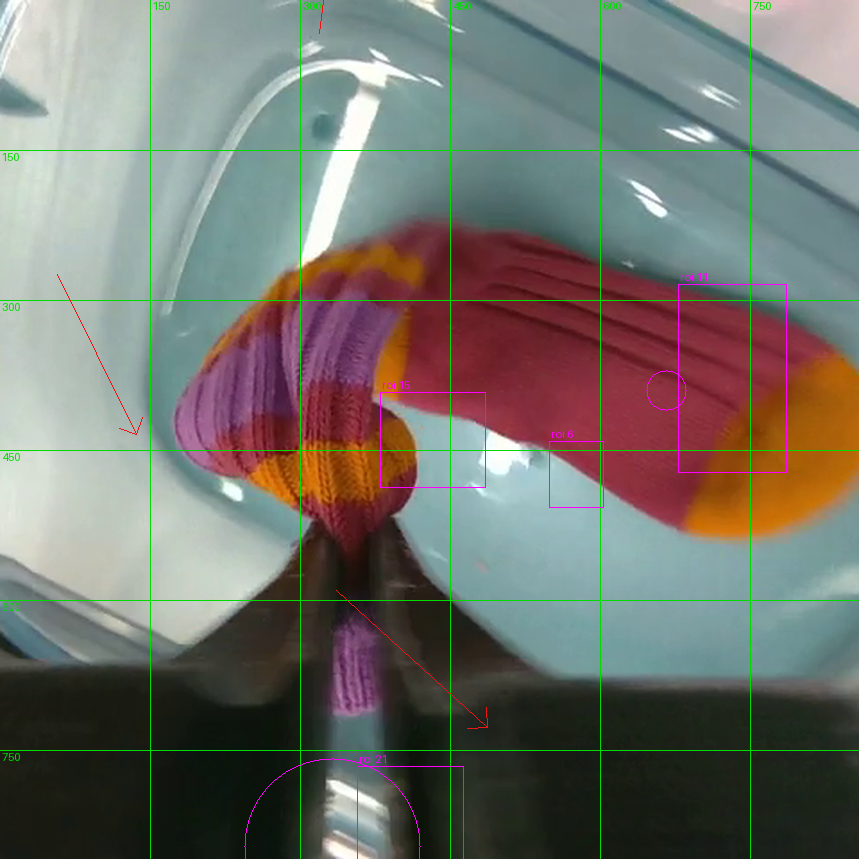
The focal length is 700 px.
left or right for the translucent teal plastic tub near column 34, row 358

left

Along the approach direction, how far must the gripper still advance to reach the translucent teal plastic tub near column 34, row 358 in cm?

12.7

